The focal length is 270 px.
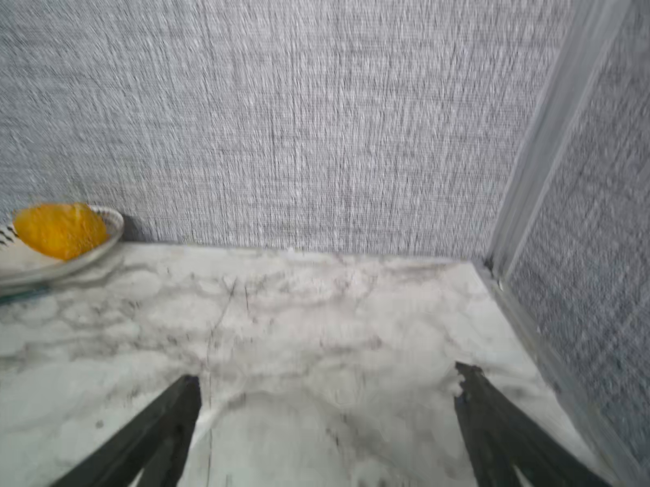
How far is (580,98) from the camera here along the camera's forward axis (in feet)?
1.080

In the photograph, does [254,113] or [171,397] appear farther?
[254,113]

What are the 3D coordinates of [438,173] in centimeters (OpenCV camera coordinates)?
(17.4, -10.0, 41.2)

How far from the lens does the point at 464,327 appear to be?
1.208 ft

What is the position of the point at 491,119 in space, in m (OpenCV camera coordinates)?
(0.232, -0.162, 0.370)

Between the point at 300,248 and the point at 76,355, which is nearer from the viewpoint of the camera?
the point at 76,355

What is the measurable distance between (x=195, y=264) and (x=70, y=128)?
0.285 m

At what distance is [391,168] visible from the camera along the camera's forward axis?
41.6 cm

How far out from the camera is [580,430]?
263mm

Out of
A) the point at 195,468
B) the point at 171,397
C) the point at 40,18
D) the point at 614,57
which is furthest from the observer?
the point at 40,18

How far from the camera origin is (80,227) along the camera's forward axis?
431 mm

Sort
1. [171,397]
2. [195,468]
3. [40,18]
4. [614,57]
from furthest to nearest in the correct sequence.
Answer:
[40,18] → [614,57] → [195,468] → [171,397]

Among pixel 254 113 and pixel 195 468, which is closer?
pixel 195 468

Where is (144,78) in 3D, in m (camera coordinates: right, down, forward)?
(-0.265, -0.228, 0.401)

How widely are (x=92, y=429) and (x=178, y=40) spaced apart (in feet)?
1.445

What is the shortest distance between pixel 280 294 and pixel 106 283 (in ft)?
0.901

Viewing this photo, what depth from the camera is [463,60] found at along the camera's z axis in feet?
1.118

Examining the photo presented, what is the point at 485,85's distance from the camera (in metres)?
0.351

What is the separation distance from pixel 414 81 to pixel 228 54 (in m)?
0.260

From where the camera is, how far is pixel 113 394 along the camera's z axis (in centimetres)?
29.3

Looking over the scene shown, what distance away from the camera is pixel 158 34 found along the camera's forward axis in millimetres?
375

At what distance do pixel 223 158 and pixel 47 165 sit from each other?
0.325m

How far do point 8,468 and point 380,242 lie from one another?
47.0 centimetres
